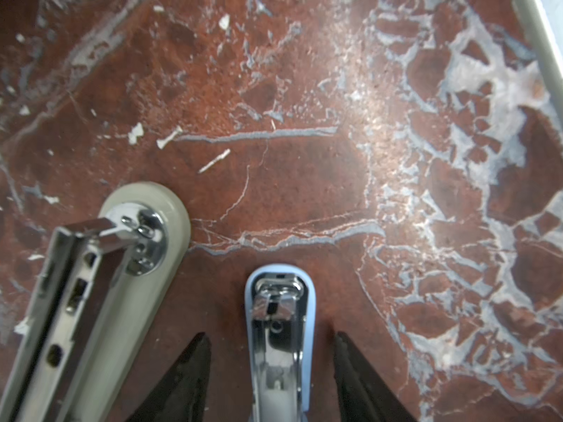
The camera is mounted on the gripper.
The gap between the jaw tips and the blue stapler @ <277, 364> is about 8 mm.
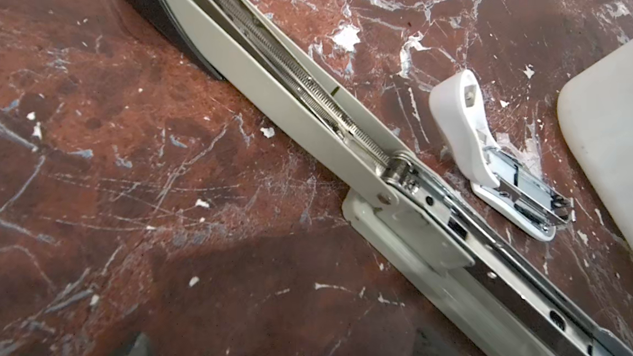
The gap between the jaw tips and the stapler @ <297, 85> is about 89 mm.
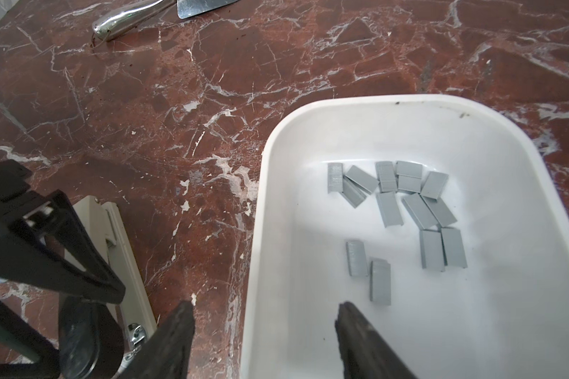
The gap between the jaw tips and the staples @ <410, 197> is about 163 mm.
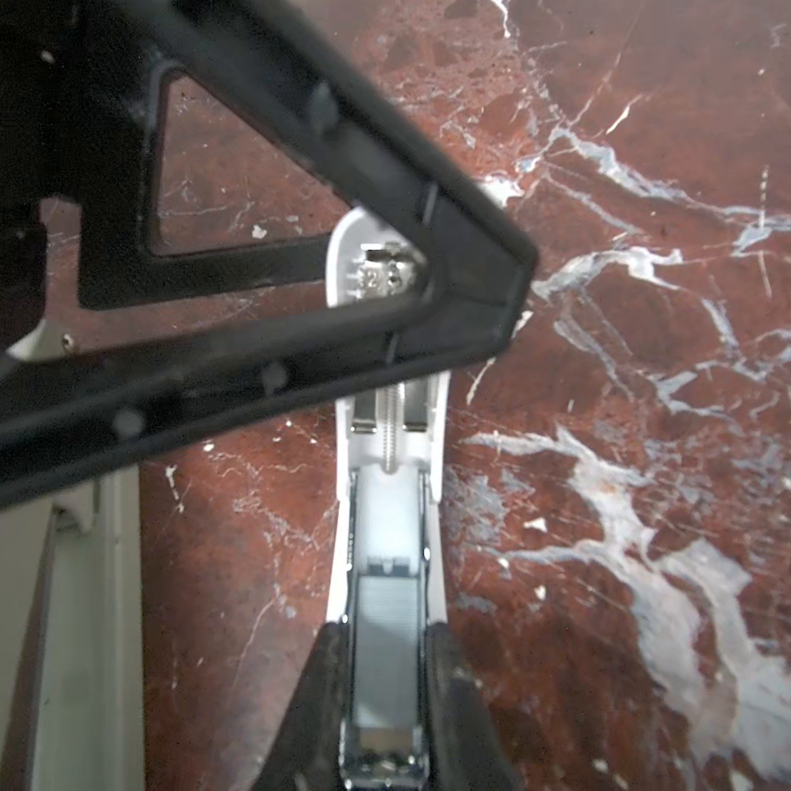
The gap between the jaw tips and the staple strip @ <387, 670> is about 8 mm.
